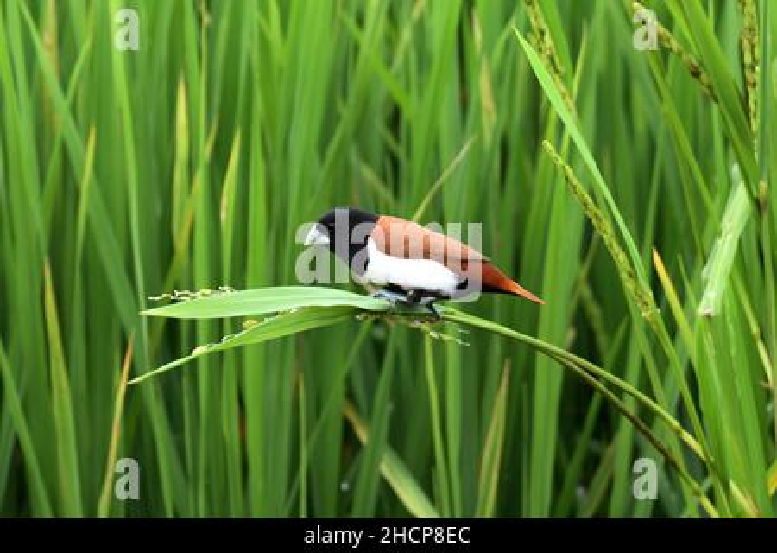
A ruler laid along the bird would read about four inches.
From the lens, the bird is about thirty-five inches away.
